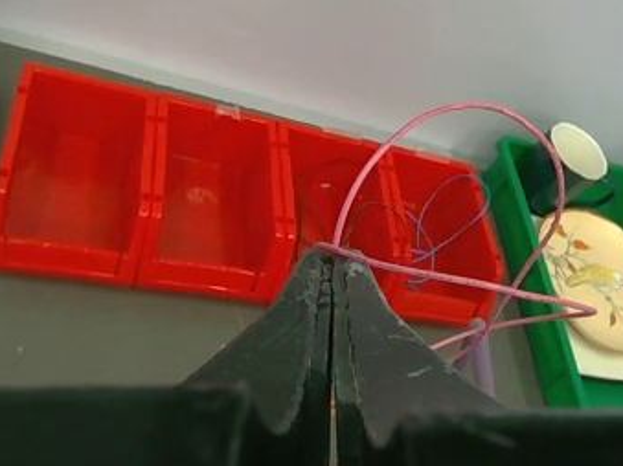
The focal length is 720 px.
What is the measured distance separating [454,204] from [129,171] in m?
0.36

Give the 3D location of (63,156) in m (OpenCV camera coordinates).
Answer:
(-0.235, -0.073, 0.682)

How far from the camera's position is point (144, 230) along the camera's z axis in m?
0.60

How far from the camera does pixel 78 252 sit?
1.950ft

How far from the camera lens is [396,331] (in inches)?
3.90

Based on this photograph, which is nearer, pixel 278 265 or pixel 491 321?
pixel 278 265

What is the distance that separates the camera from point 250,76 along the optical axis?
0.83m

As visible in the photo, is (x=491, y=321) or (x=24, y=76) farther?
(x=491, y=321)

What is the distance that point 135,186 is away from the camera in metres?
0.64

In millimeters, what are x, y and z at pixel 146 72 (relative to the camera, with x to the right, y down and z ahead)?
(-185, -181, 798)

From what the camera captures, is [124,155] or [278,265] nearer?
[278,265]

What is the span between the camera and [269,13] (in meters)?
0.76

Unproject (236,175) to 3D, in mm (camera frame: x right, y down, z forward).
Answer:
(-79, -62, 755)

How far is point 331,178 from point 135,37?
266mm

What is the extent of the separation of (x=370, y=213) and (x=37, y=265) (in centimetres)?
32.7

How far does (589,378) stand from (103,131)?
0.58 metres

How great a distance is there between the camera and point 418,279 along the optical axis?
77.6 cm

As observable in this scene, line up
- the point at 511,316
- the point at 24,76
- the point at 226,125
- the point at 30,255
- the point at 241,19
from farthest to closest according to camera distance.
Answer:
the point at 511,316
the point at 241,19
the point at 226,125
the point at 24,76
the point at 30,255

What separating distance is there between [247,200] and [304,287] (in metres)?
0.61

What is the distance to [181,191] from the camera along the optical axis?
2.358ft

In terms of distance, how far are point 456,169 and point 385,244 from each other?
154mm

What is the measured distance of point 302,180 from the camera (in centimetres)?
78.8

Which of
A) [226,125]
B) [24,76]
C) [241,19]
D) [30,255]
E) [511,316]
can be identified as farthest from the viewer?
[511,316]
